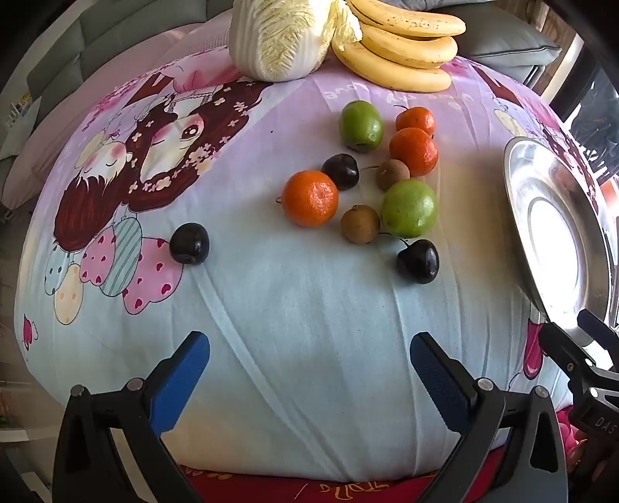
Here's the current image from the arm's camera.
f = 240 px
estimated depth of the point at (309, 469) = 4.5 inches
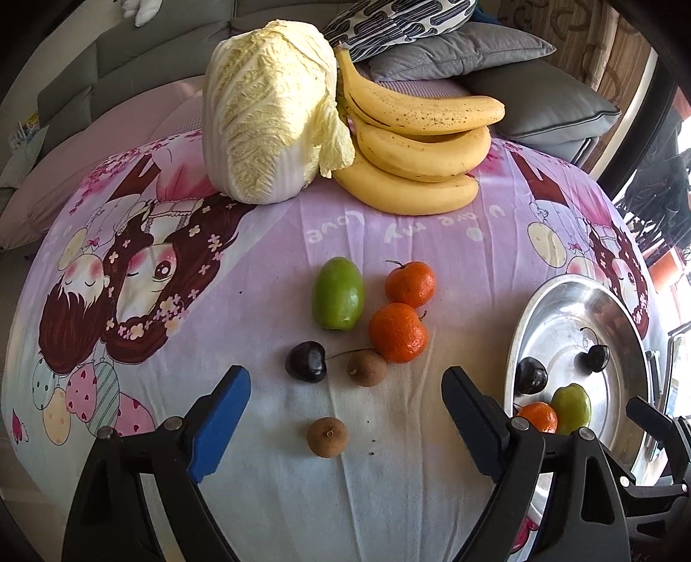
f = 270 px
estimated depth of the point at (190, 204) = 9.4 inches
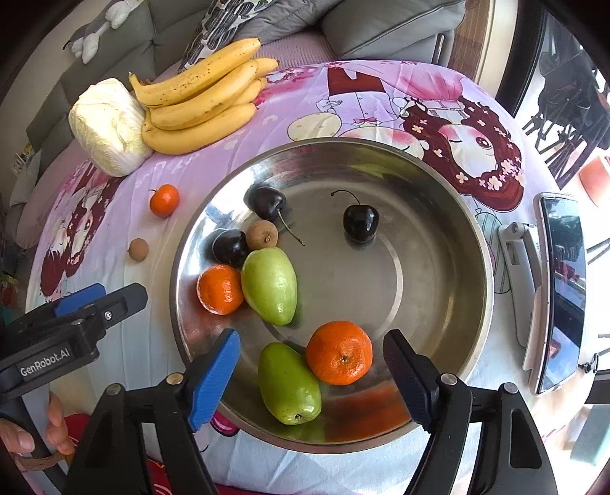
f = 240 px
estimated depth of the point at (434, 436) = 1.8 inches
